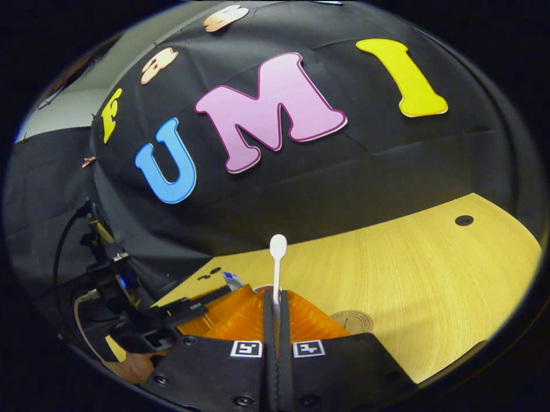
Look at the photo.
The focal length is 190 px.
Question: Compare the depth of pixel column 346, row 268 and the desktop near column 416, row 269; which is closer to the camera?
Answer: The desktop near column 416, row 269.

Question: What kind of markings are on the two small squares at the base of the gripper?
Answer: They have black-and-white blocky patterns, like printed fiducial markers.

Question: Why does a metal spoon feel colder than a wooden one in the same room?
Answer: Metal conducts heat away from your hand faster than wood does, so it feels colder even at the same temperature.

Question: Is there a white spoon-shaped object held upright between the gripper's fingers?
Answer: Yes, a white spoon-shaped object is sticking up from between the fingers.

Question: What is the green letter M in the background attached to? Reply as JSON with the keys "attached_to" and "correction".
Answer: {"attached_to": "black cloth", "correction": "The letter M is pink, not green."}

